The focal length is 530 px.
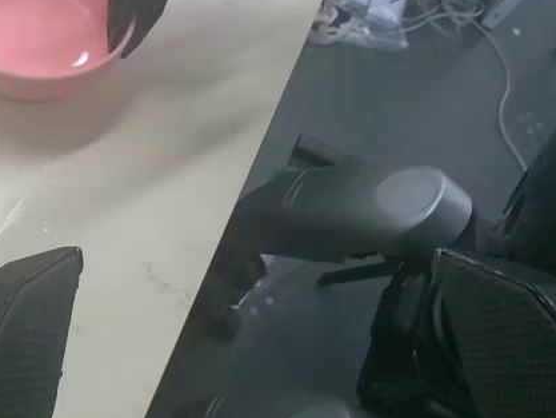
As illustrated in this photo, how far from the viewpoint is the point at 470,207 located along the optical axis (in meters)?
0.50

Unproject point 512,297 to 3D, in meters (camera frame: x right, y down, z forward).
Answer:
(0.035, 0.013, 0.082)

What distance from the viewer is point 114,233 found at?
0.32m

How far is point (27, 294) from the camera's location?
0.07 metres

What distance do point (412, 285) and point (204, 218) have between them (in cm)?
21.6

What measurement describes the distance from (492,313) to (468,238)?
42.5cm

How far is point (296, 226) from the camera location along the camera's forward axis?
0.55 metres

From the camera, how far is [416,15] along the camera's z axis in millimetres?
1582

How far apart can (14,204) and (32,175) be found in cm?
2.2

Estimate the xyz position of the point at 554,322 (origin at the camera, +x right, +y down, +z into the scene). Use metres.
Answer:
(0.037, 0.015, 0.073)

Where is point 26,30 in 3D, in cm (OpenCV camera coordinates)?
(-16.8, -12.0, 33.6)

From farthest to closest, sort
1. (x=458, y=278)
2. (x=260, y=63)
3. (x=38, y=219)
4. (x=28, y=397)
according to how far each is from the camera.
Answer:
(x=260, y=63) → (x=38, y=219) → (x=458, y=278) → (x=28, y=397)

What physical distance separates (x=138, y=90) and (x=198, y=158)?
65 mm

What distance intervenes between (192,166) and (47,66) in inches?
4.54

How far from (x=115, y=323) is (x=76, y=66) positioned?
17.1 cm

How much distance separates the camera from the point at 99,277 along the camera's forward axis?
30.6 centimetres

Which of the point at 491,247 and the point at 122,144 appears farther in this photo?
the point at 491,247

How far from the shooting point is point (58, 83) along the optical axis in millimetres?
298

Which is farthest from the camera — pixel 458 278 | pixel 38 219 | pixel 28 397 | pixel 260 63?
pixel 260 63

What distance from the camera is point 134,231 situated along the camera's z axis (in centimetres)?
32.3

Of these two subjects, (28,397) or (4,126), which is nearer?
(28,397)

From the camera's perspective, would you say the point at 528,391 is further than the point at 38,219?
No

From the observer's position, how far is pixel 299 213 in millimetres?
538
